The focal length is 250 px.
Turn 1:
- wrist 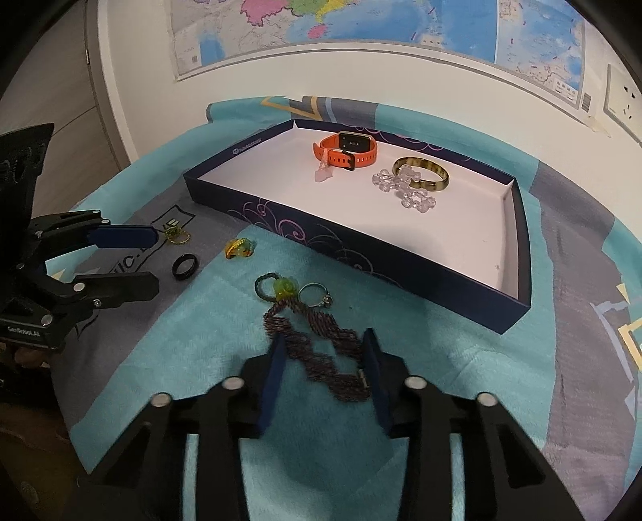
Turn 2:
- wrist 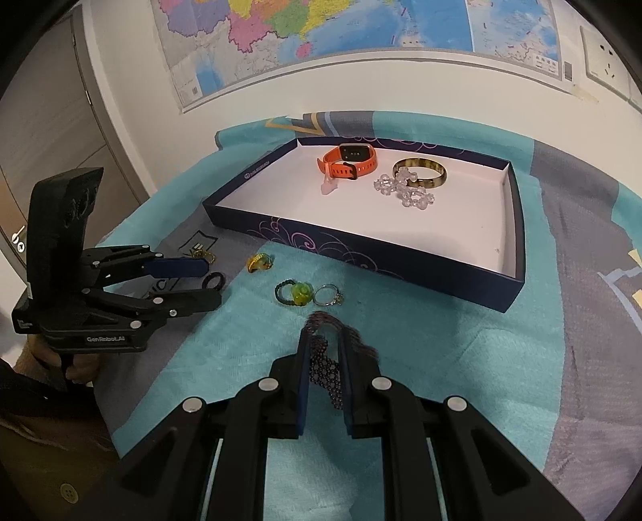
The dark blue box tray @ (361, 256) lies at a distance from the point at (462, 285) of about 6.9 cm.
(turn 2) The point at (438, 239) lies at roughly 17.6 cm from the camera.
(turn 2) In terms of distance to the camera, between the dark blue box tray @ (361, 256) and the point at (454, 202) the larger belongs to the point at (454, 202).
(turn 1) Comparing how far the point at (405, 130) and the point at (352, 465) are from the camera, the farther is the point at (405, 130).
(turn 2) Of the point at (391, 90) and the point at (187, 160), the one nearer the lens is the point at (391, 90).
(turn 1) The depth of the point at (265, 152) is 27.0 cm.
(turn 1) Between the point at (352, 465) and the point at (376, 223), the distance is 16.1 cm.
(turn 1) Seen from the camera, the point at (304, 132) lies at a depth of 29.5 cm.
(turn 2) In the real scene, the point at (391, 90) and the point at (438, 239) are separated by 28.1 cm, point to point.
